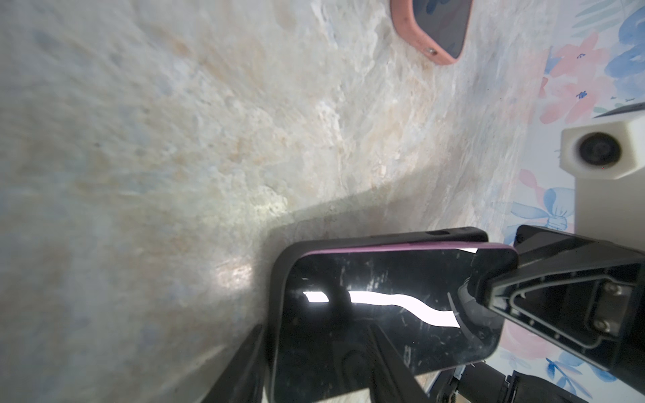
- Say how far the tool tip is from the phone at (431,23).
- 6.1 in.
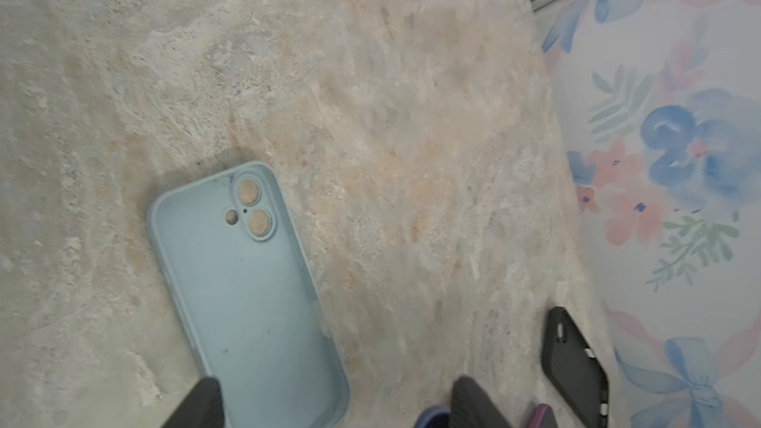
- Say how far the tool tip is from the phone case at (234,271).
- 5.5 in.
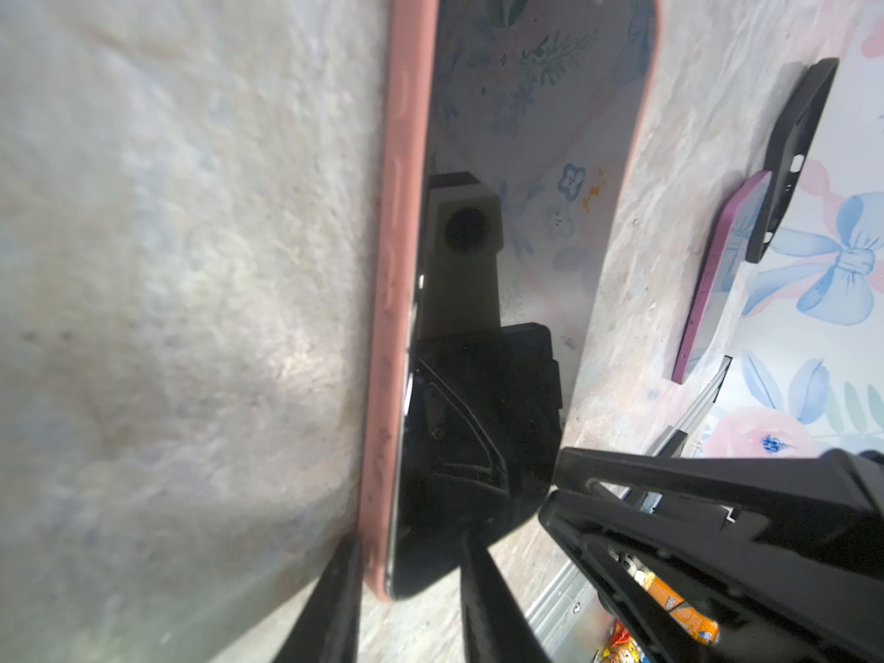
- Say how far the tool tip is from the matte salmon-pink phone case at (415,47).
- 4.0 in.
